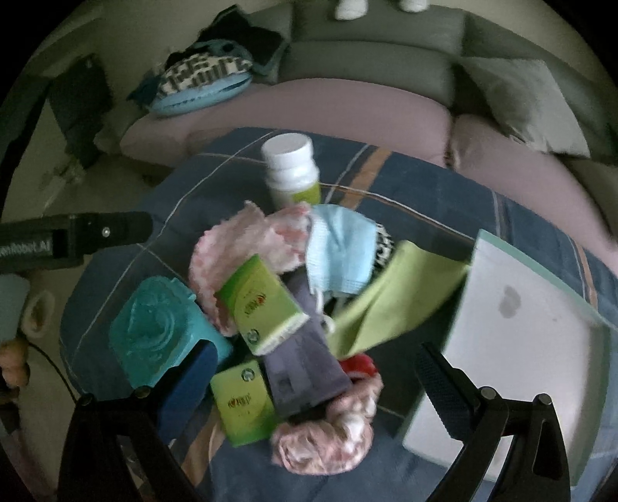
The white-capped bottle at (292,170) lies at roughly 220 mm from the camera.
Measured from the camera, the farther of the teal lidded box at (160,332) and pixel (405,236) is pixel (405,236).
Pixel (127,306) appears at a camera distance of 143 mm.
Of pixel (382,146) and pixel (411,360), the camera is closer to pixel (411,360).
